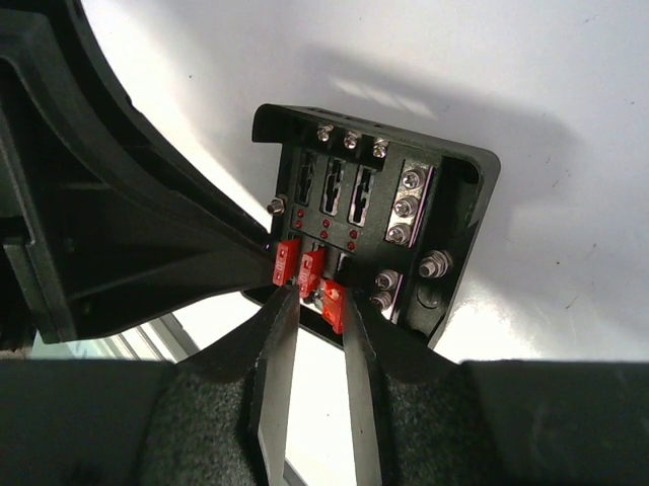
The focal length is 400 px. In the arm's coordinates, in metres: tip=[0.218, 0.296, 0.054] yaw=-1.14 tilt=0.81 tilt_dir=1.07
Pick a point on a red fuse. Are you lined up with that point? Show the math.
Red fuse: pixel (311, 263)
Spot straight below the gripper: (325, 286)
Error right in the picture ≈ -0.006 m
Error up in the picture ≈ 0.008 m
Picture right, in the arm's axes = (cos(yaw), sin(yaw)) = (cos(-1.14), sin(-1.14)) = (0.418, -0.909)
Picture up, in the arm's axes = (-sin(yaw), cos(yaw)) = (0.909, 0.418)
Move = error right × picture right + error up × picture up = -0.006 × (0.418, -0.909) + 0.008 × (0.909, 0.418) = (0.005, 0.009) m
Target = tip + move = (0.218, 0.296) + (0.005, 0.009) = (0.223, 0.305) m
Length of the move = √(0.005² + 0.009²) = 0.010 m
Lined up (within 0.02 m)? 0.010 < 0.02, so yes
